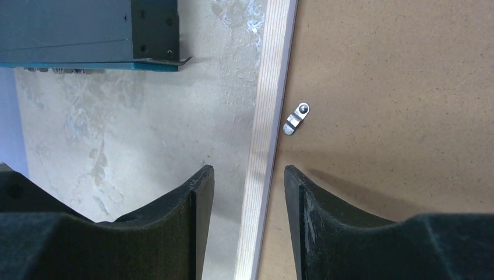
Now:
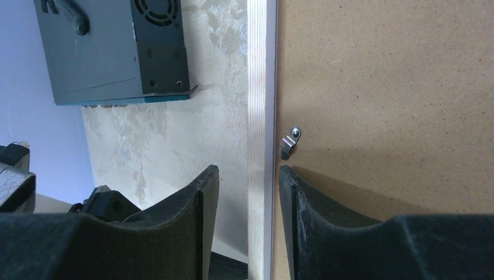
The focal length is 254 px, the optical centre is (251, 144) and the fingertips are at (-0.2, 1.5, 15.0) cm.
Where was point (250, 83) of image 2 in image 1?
[264, 57]
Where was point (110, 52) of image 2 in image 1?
[86, 8]
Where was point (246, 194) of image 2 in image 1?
[239, 173]
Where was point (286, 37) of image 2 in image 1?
[305, 17]
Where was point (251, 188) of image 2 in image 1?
[250, 167]
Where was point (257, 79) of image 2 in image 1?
[272, 53]
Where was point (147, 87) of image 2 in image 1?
[138, 52]
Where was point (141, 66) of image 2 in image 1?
[134, 27]
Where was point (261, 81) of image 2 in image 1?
[277, 56]
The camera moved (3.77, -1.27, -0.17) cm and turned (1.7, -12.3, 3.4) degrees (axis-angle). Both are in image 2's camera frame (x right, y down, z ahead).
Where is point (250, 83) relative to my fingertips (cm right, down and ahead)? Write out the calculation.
Match in image 1: (264, 57)
Lens distortion: small
With the camera's turn undone = (264, 57) rotated by (-1.7, 12.3, -3.4) degrees = (315, 60)
Disparity in x = 315 - 250 = 65 px
Pixels from centre = 315 - 251 = 64 px
Depth = (focal length · move right - pixels from centre · move ahead) / disparity = (254 · 3.77 - 64 · (-0.17)) / 65 = (957.58 - (-10.88)) / 65 = 968.46 / 65 = 14.9 cm
Right of the camera = (x - centre x) · depth / focal length = (250 - 251) · 14.9 / 254 = -0.1 cm
Down from the camera = (y - centre y) · depth / focal length = (83 - 144) · 14.9 / 254 = -3.6 cm
From the fingertips = (right, down, depth) - fingertips = (-0.1, -3.6, 14.9) - (-0.2, 1.5, 15.0) = (0.1, -5.1, -0.1) cm
Between the fingers? no
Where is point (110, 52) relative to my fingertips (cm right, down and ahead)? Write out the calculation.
Match in image 1: (86, 8)
Lens distortion: small
With the camera's turn undone = (86, 8) rotated by (-1.7, 12.3, -3.4) degrees = (150, 38)
Disparity in x = 150 - 110 = 40 px
Pixels from centre = 150 - 251 = -101 px
Depth = (focal length · move right - pixels from centre · move ahead) / disparity = (254 · 3.77 - (-101) · (-0.17)) / 40 = (957.58 - 17.17) / 40 = 940.41 / 40 = 23.5 cm
Right of the camera ≈ -13.3 cm
Down from the camera ≈ -8.6 cm
From the fingertips = (right, down, depth) - fingertips = (-13.3, -8.6, 23.5) - (-0.2, 1.5, 15.0) = (-13.1, -10.1, 8.5) cm
Between the fingers? no
